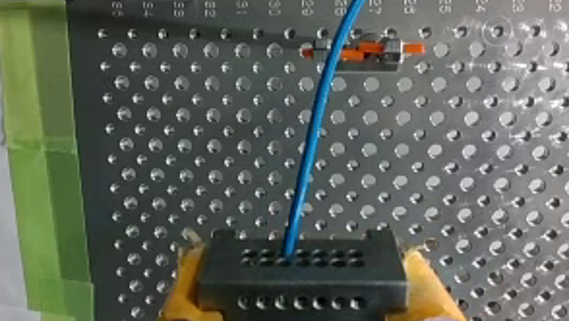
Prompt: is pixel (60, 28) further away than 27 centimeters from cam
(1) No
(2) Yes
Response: (2) Yes

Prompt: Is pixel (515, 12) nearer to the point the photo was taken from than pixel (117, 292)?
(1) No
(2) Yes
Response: (2) Yes

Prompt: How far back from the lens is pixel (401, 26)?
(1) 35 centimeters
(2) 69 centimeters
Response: (1) 35 centimeters

